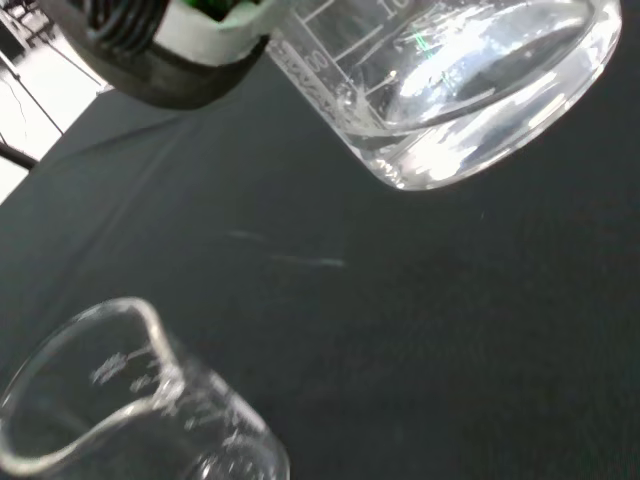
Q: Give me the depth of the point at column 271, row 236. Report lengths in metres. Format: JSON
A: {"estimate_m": 0.406}
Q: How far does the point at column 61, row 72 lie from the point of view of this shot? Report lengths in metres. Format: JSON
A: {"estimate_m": 3.444}
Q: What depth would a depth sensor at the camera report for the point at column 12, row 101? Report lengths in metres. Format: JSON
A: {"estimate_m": 3.376}
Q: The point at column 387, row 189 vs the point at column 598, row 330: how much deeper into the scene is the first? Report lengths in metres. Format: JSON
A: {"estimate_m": 0.135}
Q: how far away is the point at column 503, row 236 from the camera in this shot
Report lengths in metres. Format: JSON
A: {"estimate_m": 0.309}
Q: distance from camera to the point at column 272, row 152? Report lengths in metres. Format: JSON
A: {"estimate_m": 0.492}
